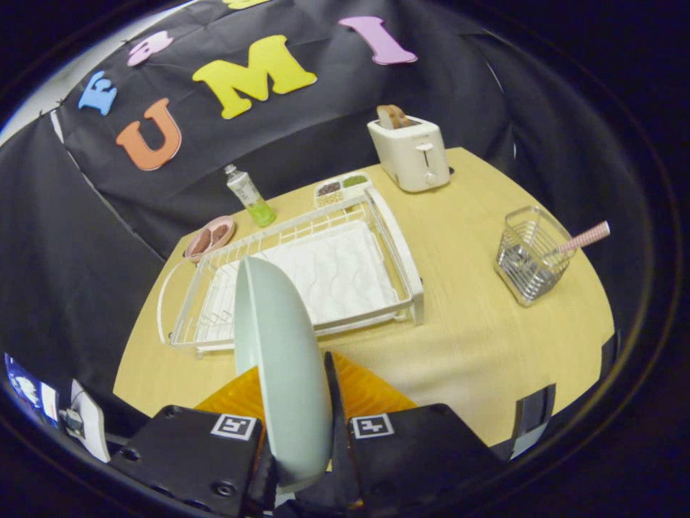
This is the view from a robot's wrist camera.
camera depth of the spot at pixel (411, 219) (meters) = 0.451
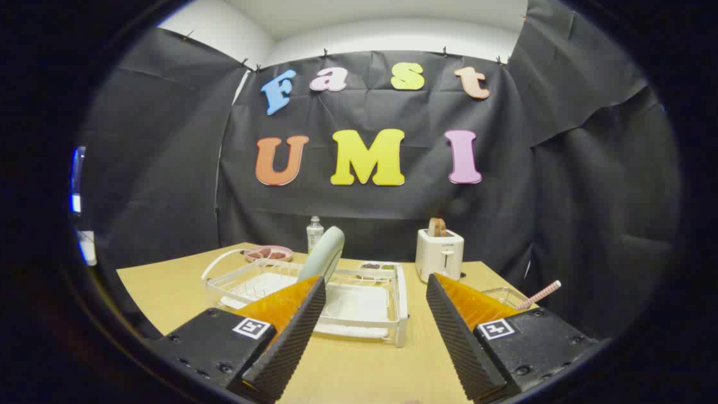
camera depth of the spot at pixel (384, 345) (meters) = 0.252
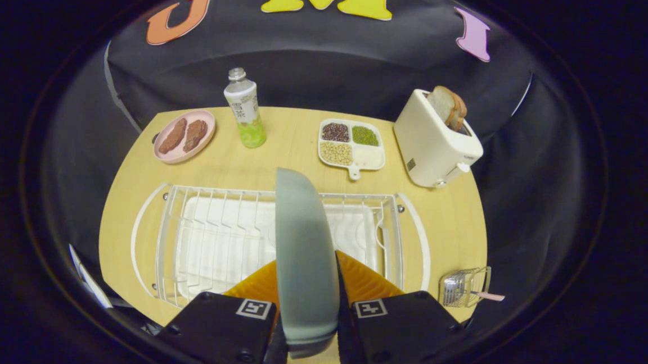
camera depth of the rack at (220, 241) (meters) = 0.277
